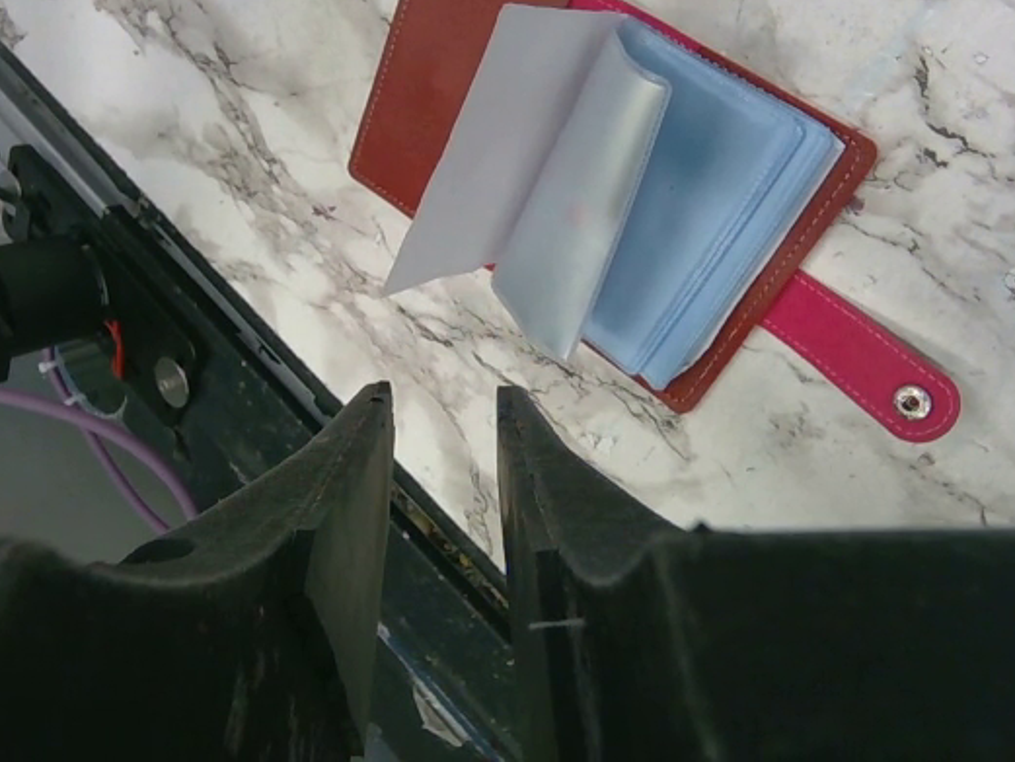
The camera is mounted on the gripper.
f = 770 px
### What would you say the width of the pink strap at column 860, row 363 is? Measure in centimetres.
2.1 centimetres.

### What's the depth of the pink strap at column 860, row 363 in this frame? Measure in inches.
8.5 inches.

